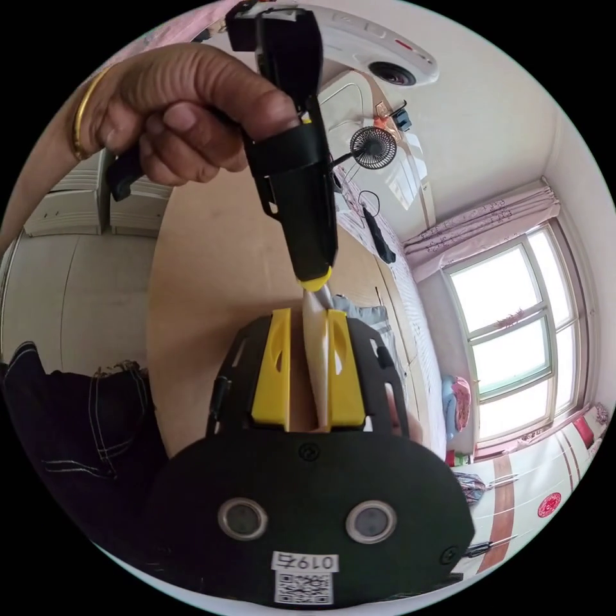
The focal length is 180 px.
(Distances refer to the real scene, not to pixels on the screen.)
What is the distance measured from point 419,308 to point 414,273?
2.477 ft

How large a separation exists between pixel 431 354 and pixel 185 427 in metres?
2.55

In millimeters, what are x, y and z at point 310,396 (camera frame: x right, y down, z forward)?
(2, 130, 264)

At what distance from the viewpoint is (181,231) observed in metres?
0.20

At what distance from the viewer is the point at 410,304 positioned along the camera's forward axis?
1.61m

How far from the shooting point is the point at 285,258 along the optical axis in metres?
0.35

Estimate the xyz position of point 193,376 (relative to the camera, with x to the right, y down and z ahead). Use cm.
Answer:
(-13.0, 7.2, 17.0)

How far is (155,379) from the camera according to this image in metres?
0.14

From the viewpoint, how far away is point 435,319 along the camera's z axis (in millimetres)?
2493

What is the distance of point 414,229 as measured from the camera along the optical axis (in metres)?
2.25

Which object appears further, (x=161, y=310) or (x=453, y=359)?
(x=453, y=359)

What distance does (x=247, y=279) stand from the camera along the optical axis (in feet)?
0.88

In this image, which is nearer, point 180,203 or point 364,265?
point 180,203

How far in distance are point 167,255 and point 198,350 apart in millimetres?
130

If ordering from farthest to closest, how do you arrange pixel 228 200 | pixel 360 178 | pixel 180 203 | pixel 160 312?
pixel 360 178 → pixel 228 200 → pixel 180 203 → pixel 160 312

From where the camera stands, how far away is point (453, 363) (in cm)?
227.7

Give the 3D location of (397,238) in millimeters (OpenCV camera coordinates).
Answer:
(1314, -1102, 2355)

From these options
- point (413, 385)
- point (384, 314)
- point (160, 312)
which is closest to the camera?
point (160, 312)

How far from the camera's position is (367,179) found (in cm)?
125.6

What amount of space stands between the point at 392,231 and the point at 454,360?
2.21 m

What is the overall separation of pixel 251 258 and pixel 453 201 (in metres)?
3.03

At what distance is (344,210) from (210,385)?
0.92 meters
